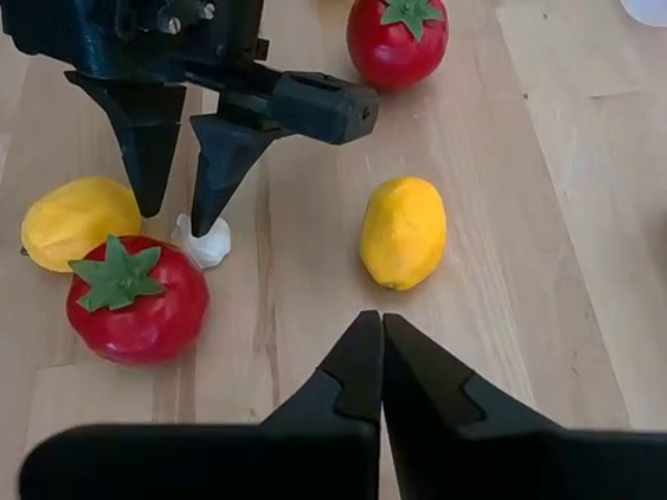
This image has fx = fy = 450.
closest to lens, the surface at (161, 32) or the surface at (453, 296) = surface at (161, 32)
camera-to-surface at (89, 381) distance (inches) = 10
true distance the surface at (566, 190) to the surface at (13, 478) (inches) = 14
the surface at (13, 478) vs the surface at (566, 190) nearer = surface at (13, 478)
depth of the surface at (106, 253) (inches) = 9
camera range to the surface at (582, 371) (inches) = 10
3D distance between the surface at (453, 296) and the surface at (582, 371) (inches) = 3
